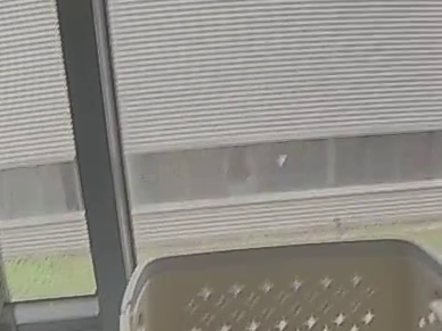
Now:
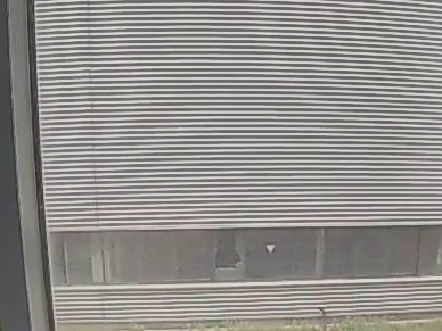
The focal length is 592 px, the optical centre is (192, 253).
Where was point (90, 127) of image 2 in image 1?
[169, 38]
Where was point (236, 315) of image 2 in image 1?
[320, 223]
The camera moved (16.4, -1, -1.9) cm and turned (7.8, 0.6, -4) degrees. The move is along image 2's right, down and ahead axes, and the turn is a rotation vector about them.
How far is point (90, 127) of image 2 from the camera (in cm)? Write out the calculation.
In image 1: (169, 38)
Lens distortion: too large to triangulate
Depth ≈ 111.1 cm
